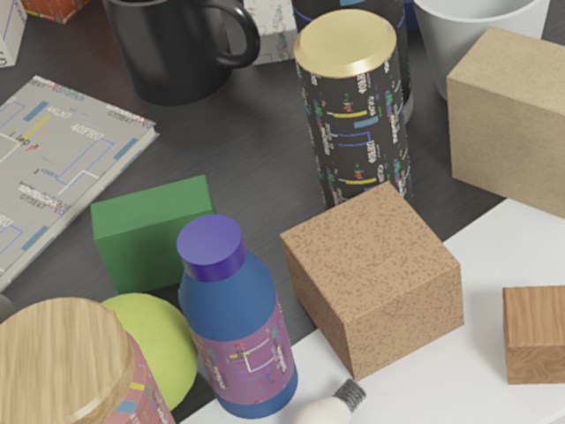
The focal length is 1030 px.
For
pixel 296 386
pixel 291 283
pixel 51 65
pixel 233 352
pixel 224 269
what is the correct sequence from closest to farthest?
1. pixel 224 269
2. pixel 233 352
3. pixel 296 386
4. pixel 291 283
5. pixel 51 65

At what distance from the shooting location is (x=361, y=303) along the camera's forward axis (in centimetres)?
51.1

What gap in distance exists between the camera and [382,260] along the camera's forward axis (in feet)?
1.729

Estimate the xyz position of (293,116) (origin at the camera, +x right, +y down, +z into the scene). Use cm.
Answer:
(0.7, -6.5, 69.3)

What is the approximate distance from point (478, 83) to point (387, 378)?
16.8cm

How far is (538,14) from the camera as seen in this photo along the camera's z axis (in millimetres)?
612

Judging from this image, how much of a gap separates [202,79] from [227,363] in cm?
26.8

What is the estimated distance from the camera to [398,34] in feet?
2.033

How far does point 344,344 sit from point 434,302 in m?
0.052

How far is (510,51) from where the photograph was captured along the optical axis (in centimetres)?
57.6

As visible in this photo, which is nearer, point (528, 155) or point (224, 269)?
point (224, 269)

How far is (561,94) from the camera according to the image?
547 mm

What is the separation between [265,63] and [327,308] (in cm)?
26.4

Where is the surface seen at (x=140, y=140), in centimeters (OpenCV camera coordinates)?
(-9.6, -4.9, 69.1)

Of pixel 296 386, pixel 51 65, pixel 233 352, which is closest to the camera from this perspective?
pixel 233 352

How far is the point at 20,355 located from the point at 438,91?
1.214ft

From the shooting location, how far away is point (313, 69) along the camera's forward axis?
518 millimetres

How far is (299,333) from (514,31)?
0.722ft

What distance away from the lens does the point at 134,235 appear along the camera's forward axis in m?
0.574

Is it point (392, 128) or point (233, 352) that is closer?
point (233, 352)

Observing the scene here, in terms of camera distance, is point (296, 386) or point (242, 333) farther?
point (296, 386)

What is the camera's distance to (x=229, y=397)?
0.528 meters

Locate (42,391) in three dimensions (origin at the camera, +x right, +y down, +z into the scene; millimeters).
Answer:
(-94, 70, 401)
